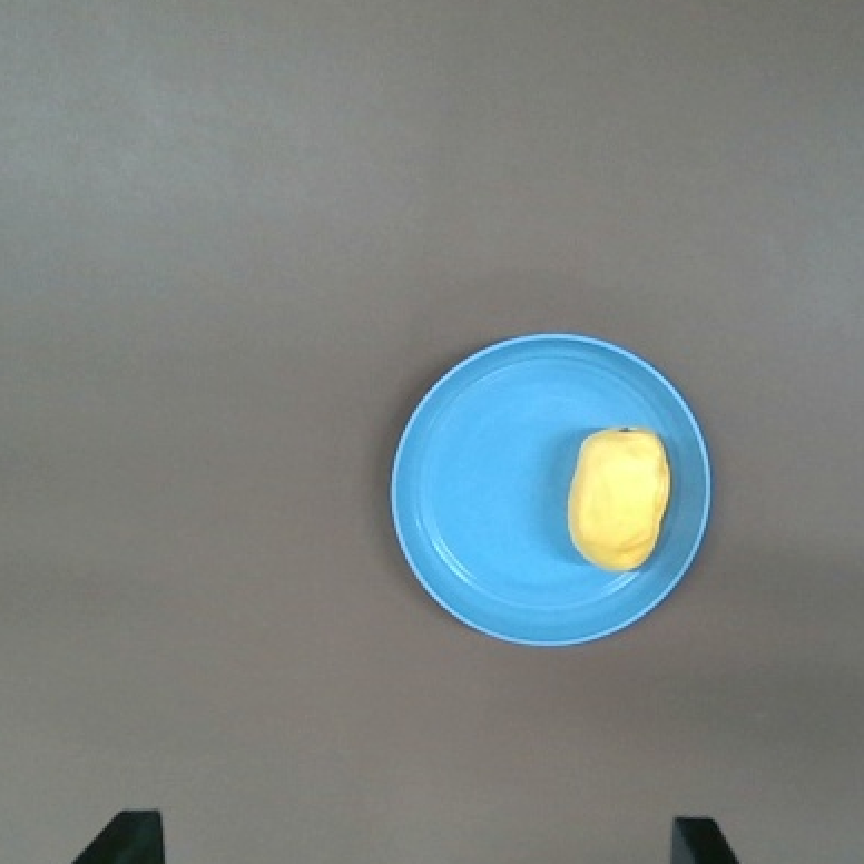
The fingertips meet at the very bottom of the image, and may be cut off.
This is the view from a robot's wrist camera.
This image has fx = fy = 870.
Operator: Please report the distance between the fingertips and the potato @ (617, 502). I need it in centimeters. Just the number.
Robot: 36.8
